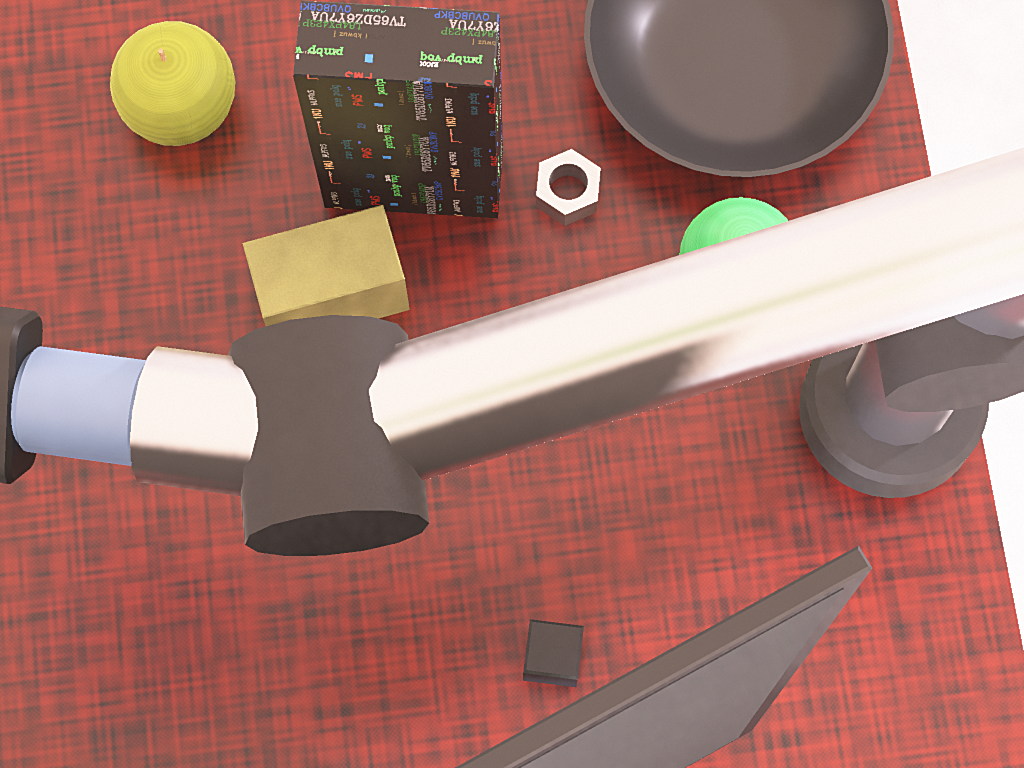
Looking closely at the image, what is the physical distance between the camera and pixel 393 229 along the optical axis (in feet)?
3.795

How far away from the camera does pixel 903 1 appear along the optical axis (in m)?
2.122

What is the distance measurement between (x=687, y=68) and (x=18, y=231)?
0.367m

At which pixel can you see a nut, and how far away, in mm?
(568, 168), 1155 mm

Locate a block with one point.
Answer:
[553, 653]

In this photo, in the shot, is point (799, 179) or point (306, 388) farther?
point (799, 179)

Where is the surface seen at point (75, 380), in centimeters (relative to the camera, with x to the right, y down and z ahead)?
(-16.6, -0.1, 83.4)

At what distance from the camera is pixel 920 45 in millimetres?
2108

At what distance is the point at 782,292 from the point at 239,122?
0.454 meters

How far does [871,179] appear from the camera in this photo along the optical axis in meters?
1.163

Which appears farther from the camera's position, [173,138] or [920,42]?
[920,42]

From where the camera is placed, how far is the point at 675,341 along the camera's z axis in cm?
81.1

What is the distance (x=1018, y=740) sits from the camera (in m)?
1.078

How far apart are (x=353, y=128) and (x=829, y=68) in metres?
0.277

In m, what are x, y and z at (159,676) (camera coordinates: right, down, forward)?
(-0.175, 0.146, 1.090)

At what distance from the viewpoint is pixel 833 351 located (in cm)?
82.7

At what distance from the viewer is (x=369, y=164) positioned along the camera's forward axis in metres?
1.097

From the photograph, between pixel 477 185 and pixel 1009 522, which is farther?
pixel 1009 522

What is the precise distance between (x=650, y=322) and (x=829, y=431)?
29.9 cm
